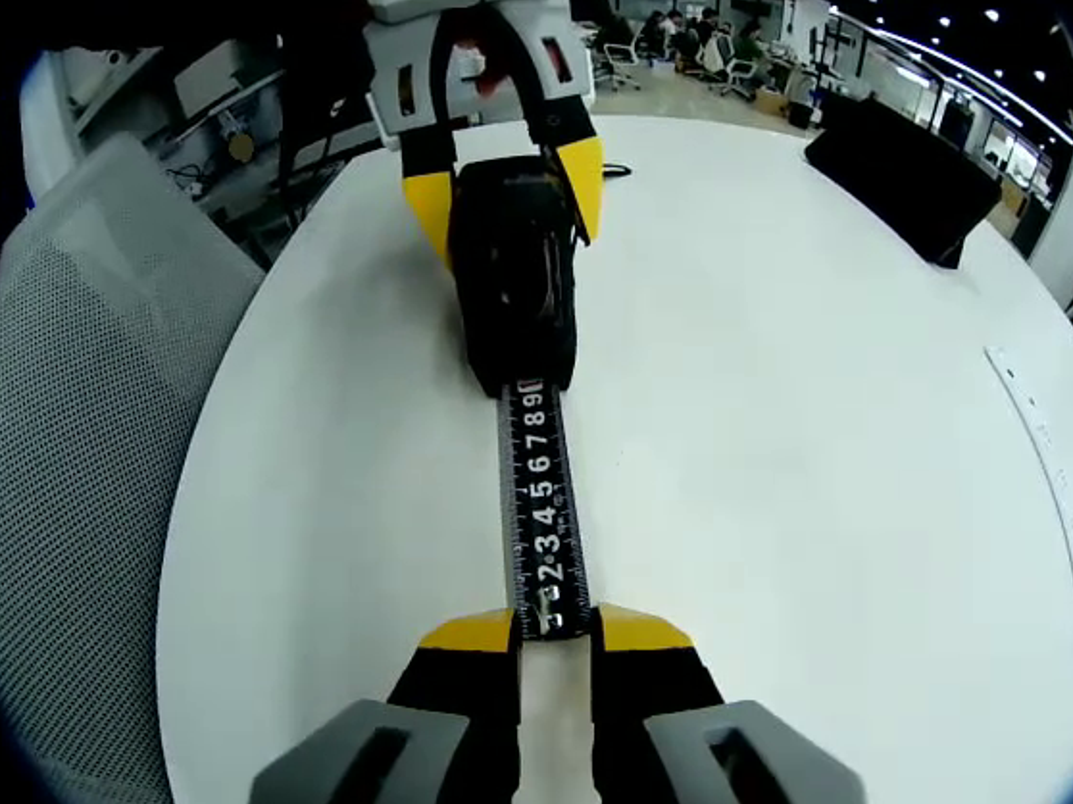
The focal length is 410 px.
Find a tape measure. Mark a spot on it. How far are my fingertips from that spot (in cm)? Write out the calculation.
Where the fingertips would meet: at (555, 603), depth ≈ 12.5 cm
Tape measure: at (539, 499), depth ≈ 13.9 cm
Ahead = object depth - fingertip depth = 13.9 - 12.5 = 1.4 cm
Right of the fingertips ≈ -0.5 cm
Down from the fingertips ≈ -3.4 cm
Straight-line distance = √(ahead² + right² + down²) = √(1.4² + (-0.5)² + (-3.4)²) = 3.7 cm
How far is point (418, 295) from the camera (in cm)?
22.3
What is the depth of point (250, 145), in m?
0.813
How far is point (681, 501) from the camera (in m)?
0.145
